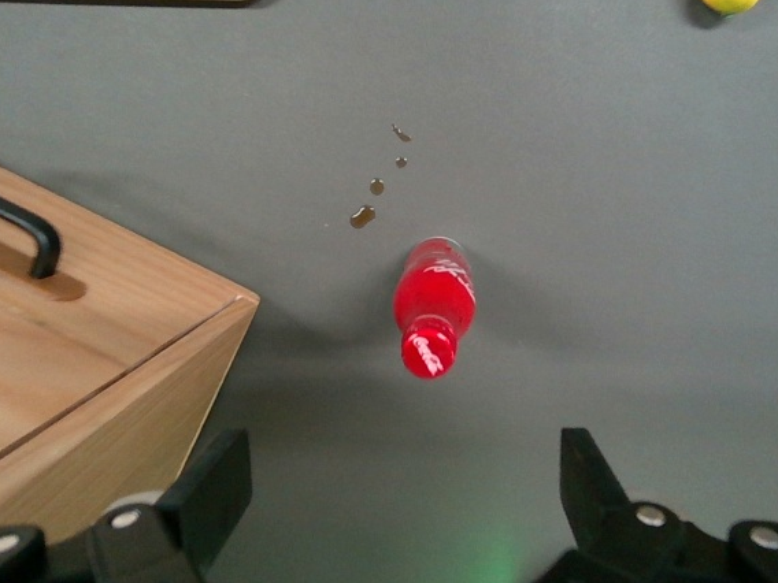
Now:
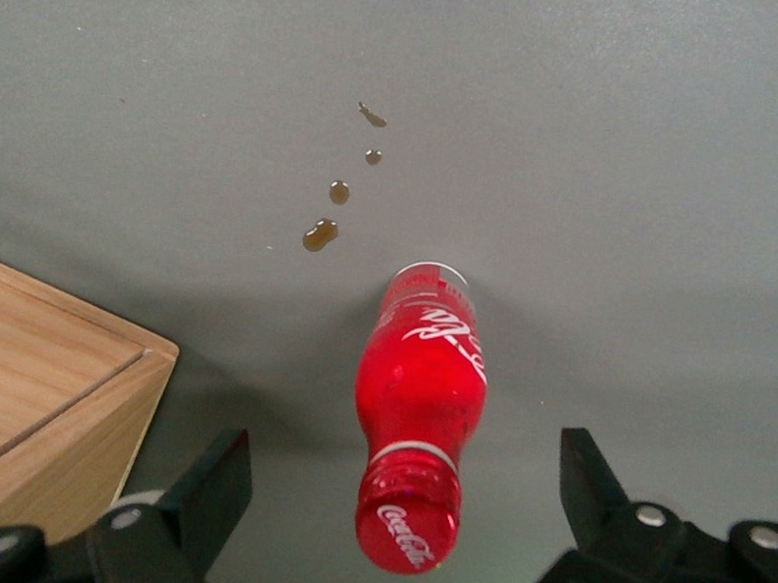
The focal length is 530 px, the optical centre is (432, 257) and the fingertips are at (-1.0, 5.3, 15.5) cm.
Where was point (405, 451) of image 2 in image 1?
[426, 318]
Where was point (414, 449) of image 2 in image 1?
[431, 318]
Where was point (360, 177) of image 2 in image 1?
[392, 176]
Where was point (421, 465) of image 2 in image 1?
[435, 323]
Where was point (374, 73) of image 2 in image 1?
[403, 105]
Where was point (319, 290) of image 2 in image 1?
[361, 256]
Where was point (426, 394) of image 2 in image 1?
[438, 298]
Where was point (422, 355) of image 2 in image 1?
[435, 278]
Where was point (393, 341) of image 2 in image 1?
[417, 273]
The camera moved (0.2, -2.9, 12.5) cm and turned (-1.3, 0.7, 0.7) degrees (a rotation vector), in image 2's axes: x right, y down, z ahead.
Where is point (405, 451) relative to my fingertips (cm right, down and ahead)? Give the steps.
Same point in image 1: (426, 318)
Lens distortion: small
Without the rotation = (426, 318) rotated by (1.3, -0.7, -0.7) degrees = (420, 306)
Shift in y = 306 - 451 = -145 px
Pixels from centre = 306 - 257 = 49 px
Depth = (focal length * move down - pixels from centre * move ahead) / shift = (530 * (-2.9) - 49 * 12.5) / (-145) = (-1537 - 612.5) / (-145) = -2149.5 / (-145) = 14.8 cm
Right of the camera = (x - centre x) * depth / focal length = (405 - 432) * 14.8 / 530 = -0.8 cm
Down from the camera = (y - centre y) * depth / focal length = (451 - 257) * 14.8 / 530 = 5.4 cm
Offset = (right, down, depth) - fingertips = (-0.8, 5.4, 14.8) - (-1.0, 5.3, 15.5) = (0.2, 0.1, -0.7) cm
Would closing now pinch that exact spot? yes
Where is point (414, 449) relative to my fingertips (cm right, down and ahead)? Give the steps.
Same point in image 1: (431, 318)
Lens distortion: small
Without the rotation = (431, 318) rotated by (1.3, -0.7, -0.7) degrees = (425, 306)
Shift in y = 306 - 449 = -143 px
Pixels from centre = 306 - 257 = 49 px
Depth = (focal length * move down - pixels from centre * move ahead) / shift = (530 * (-2.9) - 49 * 12.5) / (-143) = (-1537 - 612.5) / (-143) = -2149.5 / (-143) = 15.0 cm
Right of the camera = (x - centre x) * depth / focal length = (414 - 432) * 15.0 / 530 = -0.5 cm
Down from the camera = (y - centre y) * depth / focal length = (449 - 257) * 15.0 / 530 = 5.4 cm
Offset = (right, down, depth) - fingertips = (-0.5, 5.4, 15.0) - (-1.0, 5.3, 15.5) = (0.5, 0.1, -0.5) cm
Would closing now pinch that exact spot? yes
